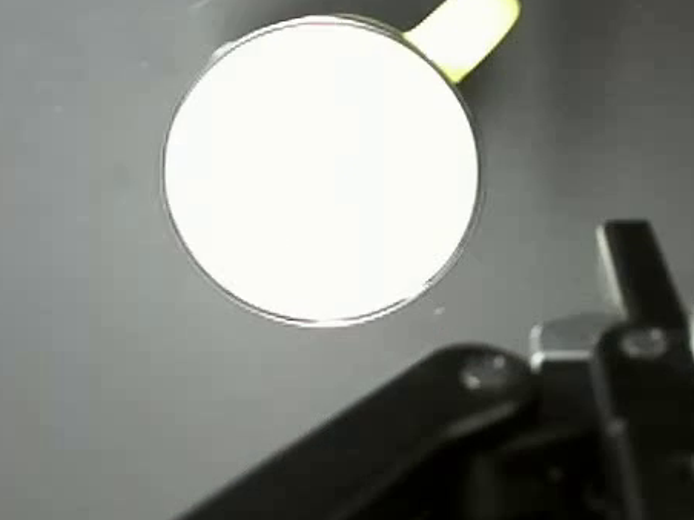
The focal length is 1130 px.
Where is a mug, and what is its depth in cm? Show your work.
Pixel: (321, 157)
Edges: (167, 206), (475, 137)
Apparent span = sqrt((475 - 167)^2 + (206 - 137)^2) = 316 px
Actual span: about 9.5 cm
Distance from the camera = focal length * actual span / apparent span = 1130 * 9.5 / 316 = 34.0 cm
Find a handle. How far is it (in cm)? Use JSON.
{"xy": [458, 34], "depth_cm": 34.4}
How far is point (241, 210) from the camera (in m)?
0.338
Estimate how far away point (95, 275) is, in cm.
42.8
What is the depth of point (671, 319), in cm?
13.7
